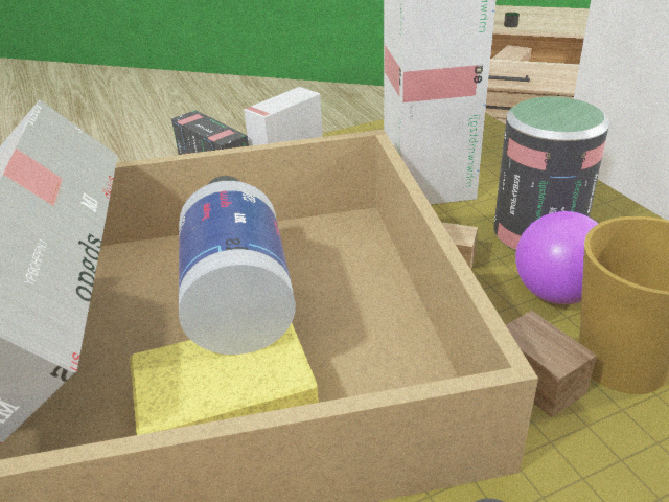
> Find out if the ball located at (x=554, y=256) is farther than 110 centimeters from the camera
Reply YES or NO.
NO
> Find out if pixel (x=556, y=58) is farther than 100 centimeters from the camera
Reply YES or NO.
YES
> Find out if pixel (x=562, y=149) is farther than 30 centimeters from the camera
Reply YES or NO.
YES
> Find out if the bottle located at (x=232, y=270) is farther than 80 centimeters from the camera
Reply YES or NO.
NO
> Find out if the can located at (x=548, y=162) is farther than 88 centimeters from the camera
Reply YES or NO.
NO
> Find out if the block located at (x=553, y=362) is farther than 90 centimeters from the camera
Reply YES or NO.
NO
> How far is pixel (x=429, y=150) from where the picture was taken? Tell me briefly.
Its depth is about 55.9 centimeters.
